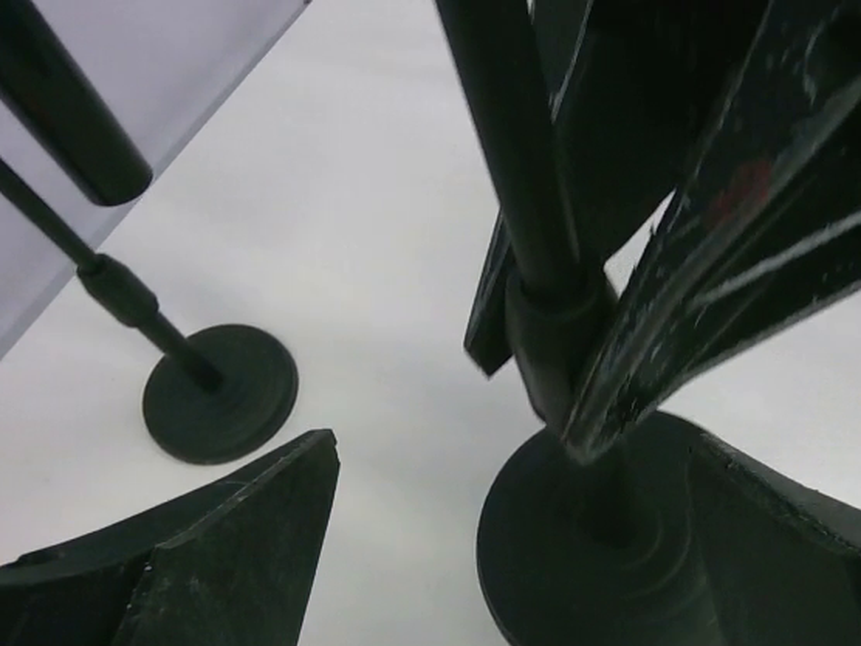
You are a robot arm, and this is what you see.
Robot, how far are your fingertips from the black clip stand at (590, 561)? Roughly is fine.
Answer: 91 mm
